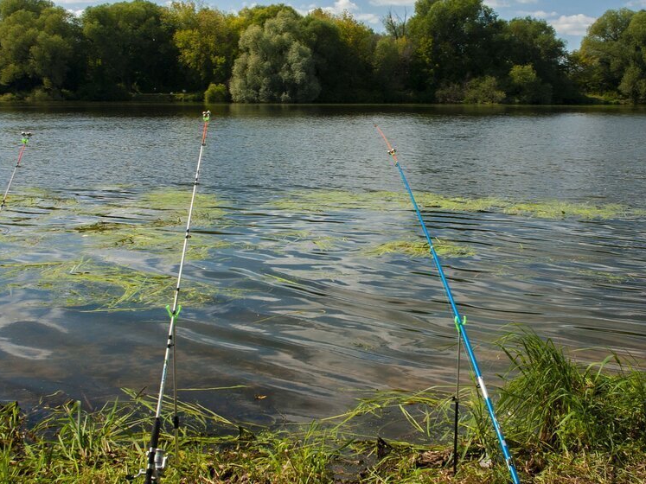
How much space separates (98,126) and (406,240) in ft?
106

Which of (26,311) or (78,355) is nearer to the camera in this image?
(78,355)

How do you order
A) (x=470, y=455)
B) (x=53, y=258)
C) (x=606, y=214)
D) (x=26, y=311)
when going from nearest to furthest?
(x=470, y=455)
(x=26, y=311)
(x=53, y=258)
(x=606, y=214)

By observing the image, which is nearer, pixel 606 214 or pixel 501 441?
pixel 501 441

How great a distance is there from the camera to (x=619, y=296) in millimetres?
8277

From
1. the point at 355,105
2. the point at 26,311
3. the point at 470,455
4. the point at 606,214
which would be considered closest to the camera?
the point at 470,455

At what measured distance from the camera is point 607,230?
40.0 feet

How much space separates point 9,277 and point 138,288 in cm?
190

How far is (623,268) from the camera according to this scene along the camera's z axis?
9591mm

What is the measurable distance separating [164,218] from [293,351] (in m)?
7.47

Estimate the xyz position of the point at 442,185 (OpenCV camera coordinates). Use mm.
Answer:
(3260, -1547, 18297)

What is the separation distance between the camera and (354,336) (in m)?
7.06

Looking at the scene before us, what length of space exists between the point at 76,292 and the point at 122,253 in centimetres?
201

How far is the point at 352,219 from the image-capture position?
1325cm

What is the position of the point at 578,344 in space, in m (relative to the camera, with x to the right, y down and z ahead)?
(2.58, 1.04, 6.77)

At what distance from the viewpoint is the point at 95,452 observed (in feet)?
14.1

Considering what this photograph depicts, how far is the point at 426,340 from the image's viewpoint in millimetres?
6904

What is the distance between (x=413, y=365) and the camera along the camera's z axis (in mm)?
6277

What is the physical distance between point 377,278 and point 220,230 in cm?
409

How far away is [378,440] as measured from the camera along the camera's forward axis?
457cm

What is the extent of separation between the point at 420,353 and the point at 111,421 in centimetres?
300

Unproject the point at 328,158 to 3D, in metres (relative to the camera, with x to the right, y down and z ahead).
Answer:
(0.19, -3.03, 24.41)

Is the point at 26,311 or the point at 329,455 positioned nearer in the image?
the point at 329,455
